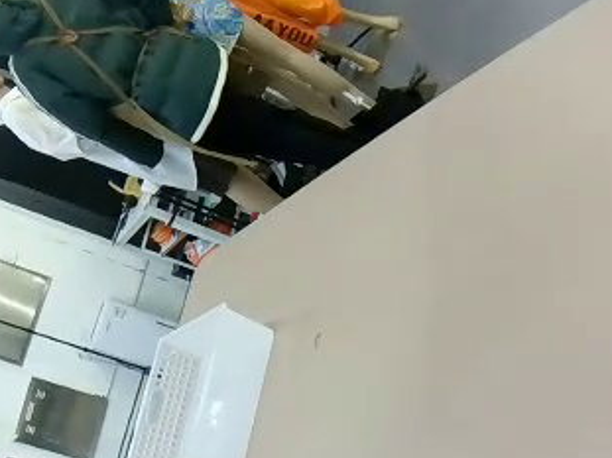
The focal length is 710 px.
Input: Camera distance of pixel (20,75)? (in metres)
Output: I'd say 2.01 m.
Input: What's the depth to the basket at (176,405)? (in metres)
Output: Close to 1.03 m.
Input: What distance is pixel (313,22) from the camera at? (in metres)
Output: Pixel (313,22) sits about 3.12 m away.
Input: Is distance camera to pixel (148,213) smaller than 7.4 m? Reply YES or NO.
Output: YES
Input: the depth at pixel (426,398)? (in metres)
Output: Roughly 0.54 m.
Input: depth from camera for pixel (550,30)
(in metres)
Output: 0.58 m, roughly.
